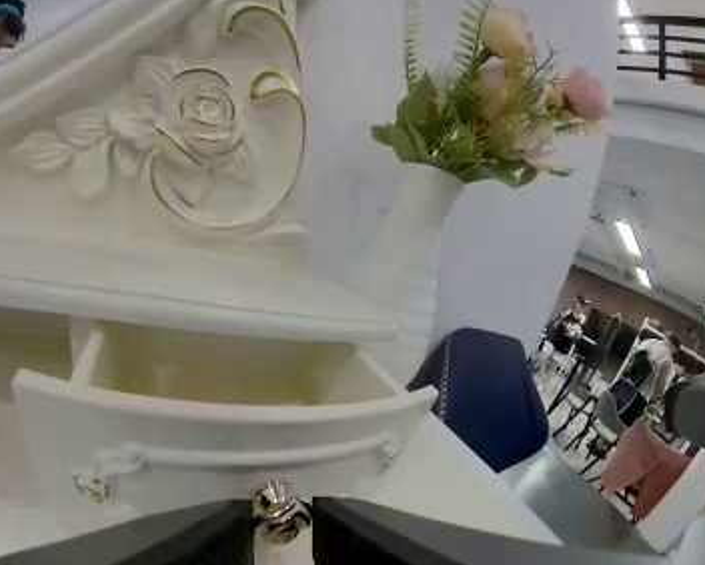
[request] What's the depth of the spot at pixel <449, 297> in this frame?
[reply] about 46.4 centimetres
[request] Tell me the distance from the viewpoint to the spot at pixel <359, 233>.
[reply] about 32.6 centimetres
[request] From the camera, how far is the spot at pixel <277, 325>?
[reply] about 13.2 centimetres
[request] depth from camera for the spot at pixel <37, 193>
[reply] about 14.5 centimetres
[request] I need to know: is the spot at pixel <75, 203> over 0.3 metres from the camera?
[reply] no
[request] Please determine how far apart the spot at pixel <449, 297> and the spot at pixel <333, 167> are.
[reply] about 27.1 centimetres
